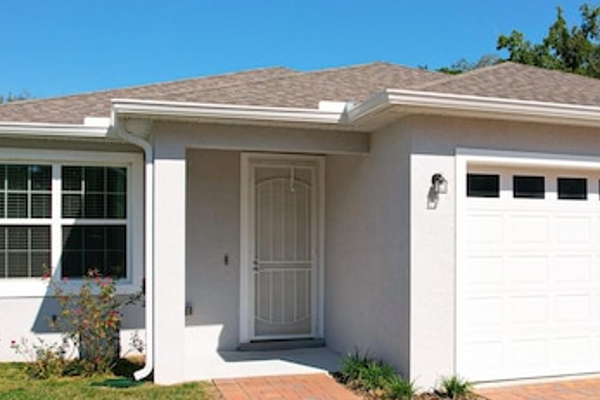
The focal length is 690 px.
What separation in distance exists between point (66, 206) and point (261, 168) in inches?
107

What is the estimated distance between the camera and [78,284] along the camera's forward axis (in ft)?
31.5

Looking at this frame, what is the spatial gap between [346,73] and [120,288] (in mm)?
4642

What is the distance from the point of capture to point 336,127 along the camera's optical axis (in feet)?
27.0

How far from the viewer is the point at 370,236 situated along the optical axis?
26.9 feet

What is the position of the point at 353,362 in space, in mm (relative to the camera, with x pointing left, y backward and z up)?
(-632, -7934, -1906)

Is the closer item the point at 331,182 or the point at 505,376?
the point at 505,376

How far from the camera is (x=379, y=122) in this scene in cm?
783

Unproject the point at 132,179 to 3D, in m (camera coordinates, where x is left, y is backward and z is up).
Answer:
(2.31, -9.83, 0.28)

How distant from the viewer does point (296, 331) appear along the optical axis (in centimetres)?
1008

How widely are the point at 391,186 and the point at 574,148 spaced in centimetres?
221

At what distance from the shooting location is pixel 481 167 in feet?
24.8

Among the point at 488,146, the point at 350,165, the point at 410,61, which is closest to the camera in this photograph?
the point at 488,146

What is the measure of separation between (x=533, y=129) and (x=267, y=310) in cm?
457

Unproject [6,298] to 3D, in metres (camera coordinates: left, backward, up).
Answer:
(3.87, -9.42, -1.32)

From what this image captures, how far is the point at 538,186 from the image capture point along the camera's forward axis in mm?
7787

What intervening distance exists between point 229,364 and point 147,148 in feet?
9.50

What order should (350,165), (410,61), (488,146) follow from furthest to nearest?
1. (410,61)
2. (350,165)
3. (488,146)

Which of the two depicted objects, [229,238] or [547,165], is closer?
[547,165]

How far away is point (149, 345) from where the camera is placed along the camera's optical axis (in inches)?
307

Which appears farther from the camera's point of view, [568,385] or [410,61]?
[410,61]

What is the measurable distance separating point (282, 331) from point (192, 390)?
2.73 meters

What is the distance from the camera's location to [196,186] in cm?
974
